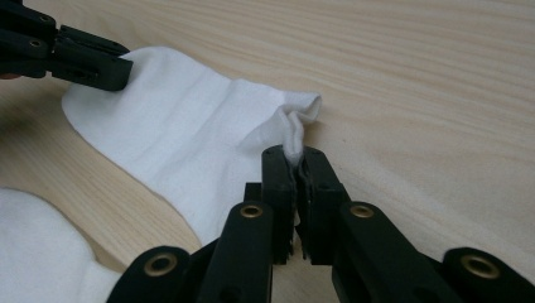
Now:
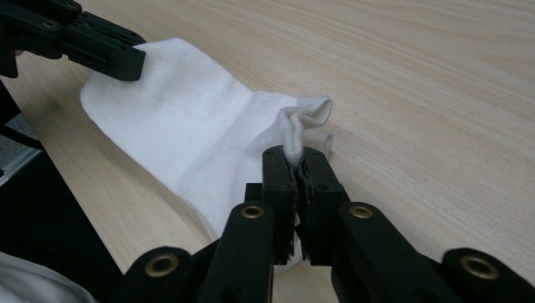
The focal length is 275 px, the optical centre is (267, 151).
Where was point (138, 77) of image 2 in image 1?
moved
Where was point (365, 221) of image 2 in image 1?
on the gripper
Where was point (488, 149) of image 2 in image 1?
out of view
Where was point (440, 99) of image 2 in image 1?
hidden
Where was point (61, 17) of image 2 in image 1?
moved
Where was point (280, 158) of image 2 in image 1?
on the gripper
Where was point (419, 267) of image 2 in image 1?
on the gripper
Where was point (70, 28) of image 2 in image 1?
moved
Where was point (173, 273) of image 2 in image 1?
on the gripper
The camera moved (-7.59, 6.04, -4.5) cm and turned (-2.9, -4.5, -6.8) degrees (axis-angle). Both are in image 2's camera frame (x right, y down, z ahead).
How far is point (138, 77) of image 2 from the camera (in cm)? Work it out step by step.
Same point in image 1: it moved, so can't triangulate
Depth ≈ 17.3 cm
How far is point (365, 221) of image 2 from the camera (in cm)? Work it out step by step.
Same point in image 1: it moves with the camera, so can't triangulate
Depth ≈ 6.5 cm
